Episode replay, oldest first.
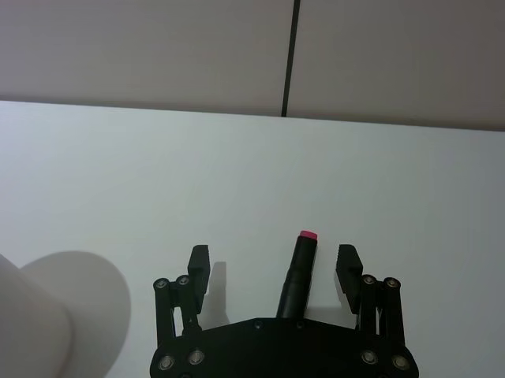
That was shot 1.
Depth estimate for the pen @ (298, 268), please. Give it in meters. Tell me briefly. Close to 0.195 m.
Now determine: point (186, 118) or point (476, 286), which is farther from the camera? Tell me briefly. Point (186, 118), I'd say.
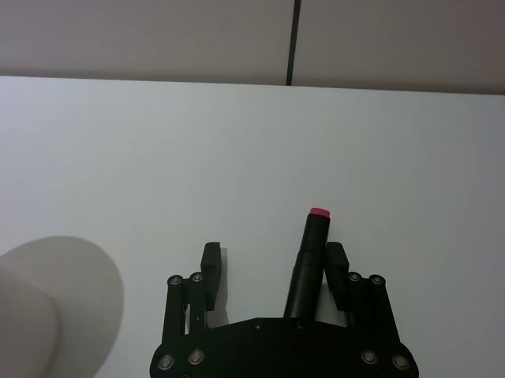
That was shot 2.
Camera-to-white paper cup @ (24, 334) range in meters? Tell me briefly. Roughly 0.144 m from the viewpoint.
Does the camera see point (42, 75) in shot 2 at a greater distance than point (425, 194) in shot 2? yes
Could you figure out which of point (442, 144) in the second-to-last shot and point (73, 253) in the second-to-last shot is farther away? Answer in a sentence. That's point (442, 144) in the second-to-last shot.
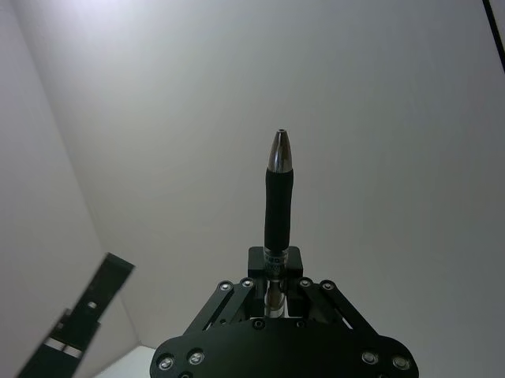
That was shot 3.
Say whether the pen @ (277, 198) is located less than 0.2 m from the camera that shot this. yes
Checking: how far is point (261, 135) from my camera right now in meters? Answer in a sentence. It's 0.451 m away.
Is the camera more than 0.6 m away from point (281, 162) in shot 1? no
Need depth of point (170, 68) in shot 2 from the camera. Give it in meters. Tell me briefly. 0.264 m from the camera.
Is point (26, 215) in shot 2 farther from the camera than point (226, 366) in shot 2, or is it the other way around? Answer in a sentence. The more distant is point (26, 215) in shot 2.
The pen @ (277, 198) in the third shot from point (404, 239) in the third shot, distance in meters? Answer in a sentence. It comes to 0.287 m.
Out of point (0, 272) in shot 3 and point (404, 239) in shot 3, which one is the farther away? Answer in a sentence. It would be point (0, 272) in shot 3.
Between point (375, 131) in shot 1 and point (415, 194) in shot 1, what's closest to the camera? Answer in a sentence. It's point (415, 194) in shot 1.
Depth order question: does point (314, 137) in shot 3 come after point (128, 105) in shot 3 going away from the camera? no
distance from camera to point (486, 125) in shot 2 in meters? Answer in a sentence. Its depth is about 0.234 m.
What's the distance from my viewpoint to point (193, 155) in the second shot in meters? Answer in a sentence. Point (193, 155) in the second shot sits about 0.218 m away.
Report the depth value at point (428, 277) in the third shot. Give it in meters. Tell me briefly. Depth: 0.360 m.
